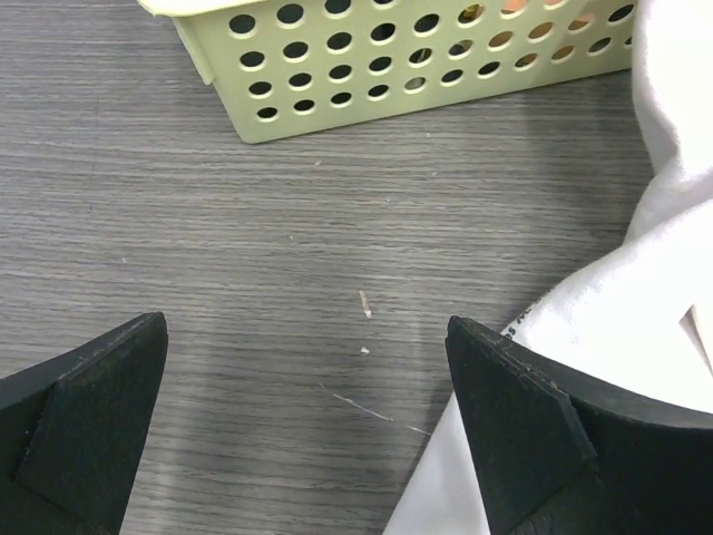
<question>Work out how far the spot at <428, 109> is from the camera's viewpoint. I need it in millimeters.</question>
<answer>214</answer>
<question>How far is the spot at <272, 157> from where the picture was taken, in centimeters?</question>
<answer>20.6</answer>
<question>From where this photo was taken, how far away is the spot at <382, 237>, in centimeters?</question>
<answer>19.4</answer>
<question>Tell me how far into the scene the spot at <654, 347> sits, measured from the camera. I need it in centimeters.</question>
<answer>17.1</answer>
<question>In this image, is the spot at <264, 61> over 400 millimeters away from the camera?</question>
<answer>No.</answer>
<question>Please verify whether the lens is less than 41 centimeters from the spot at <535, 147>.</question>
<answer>Yes.</answer>
